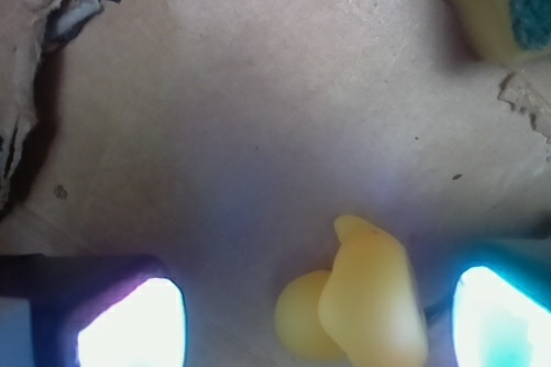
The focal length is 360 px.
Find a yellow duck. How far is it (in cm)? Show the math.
Pixel: (356, 310)
Endpoints: (311, 272), (426, 358)
Size in pixels = sqrt((426 - 311)**2 + (358 - 272)**2) = 144 px
Physical size ~ 2.6 cm
Distance from the camera = focal length * physical size / size in pixels = 360 * 2.6 / 144 = 6.5 cm
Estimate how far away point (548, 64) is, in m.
0.075
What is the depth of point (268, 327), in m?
0.085
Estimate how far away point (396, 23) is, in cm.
7.3
